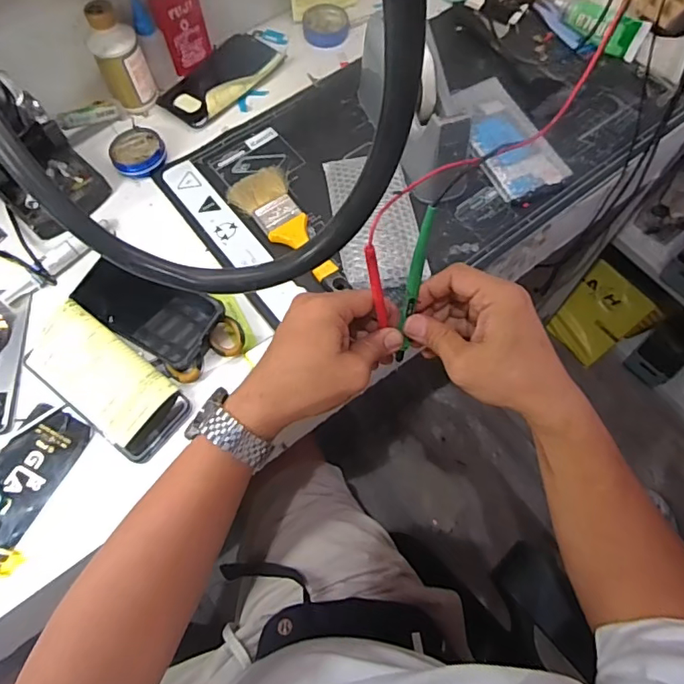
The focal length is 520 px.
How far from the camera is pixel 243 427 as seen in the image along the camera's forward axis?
37.2cm

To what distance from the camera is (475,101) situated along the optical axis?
0.650 metres

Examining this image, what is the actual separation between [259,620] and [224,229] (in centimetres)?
44.2

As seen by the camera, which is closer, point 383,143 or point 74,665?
point 383,143

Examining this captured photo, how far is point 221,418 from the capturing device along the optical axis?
37.6 cm

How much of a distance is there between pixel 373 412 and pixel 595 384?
57.0 cm

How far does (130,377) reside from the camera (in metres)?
0.498

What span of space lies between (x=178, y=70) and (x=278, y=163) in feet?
0.649

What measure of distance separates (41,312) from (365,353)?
1.242ft

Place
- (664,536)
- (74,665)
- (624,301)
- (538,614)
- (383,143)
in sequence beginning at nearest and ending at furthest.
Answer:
(383,143) < (74,665) < (664,536) < (538,614) < (624,301)

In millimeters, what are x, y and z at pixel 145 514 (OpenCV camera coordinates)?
(-136, 119, 361)

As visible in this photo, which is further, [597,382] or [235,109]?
[597,382]

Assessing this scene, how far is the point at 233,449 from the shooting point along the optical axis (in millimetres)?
371

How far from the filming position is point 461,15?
71.3 cm

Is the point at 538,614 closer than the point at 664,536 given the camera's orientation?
No

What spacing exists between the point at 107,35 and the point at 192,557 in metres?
0.559

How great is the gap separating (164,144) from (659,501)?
1207 millimetres

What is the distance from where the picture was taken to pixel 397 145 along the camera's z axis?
0.892 feet

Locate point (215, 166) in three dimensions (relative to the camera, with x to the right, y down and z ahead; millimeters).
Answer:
(-150, -208, 621)

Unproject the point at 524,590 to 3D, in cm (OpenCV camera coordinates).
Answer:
(18.6, 25.4, 53.4)

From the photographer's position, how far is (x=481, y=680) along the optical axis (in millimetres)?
343

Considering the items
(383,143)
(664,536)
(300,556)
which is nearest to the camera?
(383,143)

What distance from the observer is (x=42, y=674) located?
0.331 metres
